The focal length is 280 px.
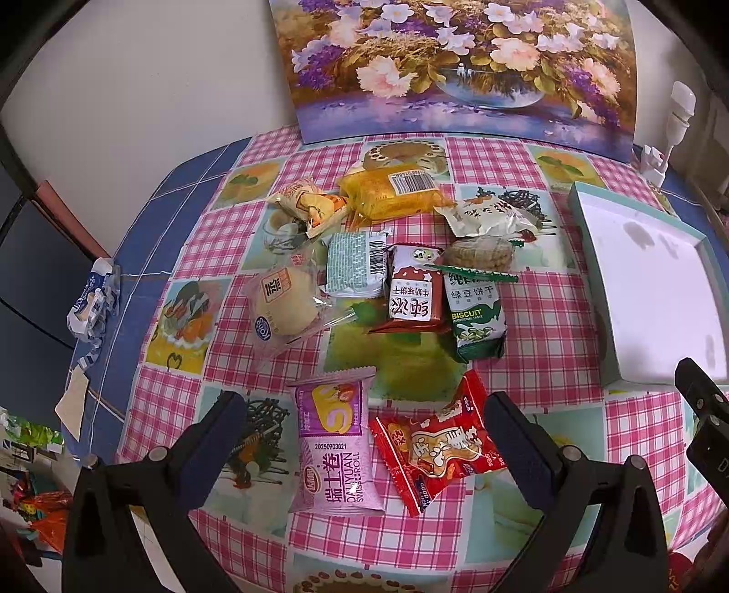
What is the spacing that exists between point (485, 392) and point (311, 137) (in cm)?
44.5

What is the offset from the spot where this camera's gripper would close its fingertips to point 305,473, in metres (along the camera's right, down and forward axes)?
(-0.036, 0.064, 0.020)

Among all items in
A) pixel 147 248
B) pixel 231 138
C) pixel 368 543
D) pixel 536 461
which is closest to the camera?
pixel 536 461

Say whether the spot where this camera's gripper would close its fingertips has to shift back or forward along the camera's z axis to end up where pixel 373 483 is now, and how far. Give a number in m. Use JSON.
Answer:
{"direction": "forward", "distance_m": 0.026}

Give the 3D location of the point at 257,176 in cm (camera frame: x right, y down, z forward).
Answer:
(-17.0, -22.0, 38.8)

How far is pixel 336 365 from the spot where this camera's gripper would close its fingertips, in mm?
93

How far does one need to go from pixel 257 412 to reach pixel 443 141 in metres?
0.407

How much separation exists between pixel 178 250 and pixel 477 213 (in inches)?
15.86

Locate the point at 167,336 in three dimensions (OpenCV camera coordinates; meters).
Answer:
(-0.235, 0.028, 0.276)

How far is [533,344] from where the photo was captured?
0.633ft

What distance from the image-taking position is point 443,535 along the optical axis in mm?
141

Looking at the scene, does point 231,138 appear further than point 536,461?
Yes

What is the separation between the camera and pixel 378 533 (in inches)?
5.90

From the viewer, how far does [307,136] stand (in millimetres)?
391

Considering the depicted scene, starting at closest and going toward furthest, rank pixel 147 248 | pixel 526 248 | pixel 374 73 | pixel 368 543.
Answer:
pixel 368 543
pixel 526 248
pixel 374 73
pixel 147 248

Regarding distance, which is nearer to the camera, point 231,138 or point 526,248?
point 526,248

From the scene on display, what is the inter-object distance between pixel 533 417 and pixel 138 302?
498mm

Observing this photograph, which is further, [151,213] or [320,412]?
[151,213]

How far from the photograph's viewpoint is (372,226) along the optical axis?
0.926 feet

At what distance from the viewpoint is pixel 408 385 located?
0.202 m

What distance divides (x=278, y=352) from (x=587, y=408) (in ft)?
0.813

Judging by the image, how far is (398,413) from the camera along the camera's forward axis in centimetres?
19.3

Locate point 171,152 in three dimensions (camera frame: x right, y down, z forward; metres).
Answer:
(-0.510, -0.426, 0.519)

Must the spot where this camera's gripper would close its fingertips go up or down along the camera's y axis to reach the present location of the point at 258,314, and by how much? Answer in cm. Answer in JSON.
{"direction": "up", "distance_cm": 3.4}

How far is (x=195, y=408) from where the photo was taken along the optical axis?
0.225 meters

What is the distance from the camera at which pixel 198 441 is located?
0.067 meters

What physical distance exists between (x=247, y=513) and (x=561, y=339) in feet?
0.965
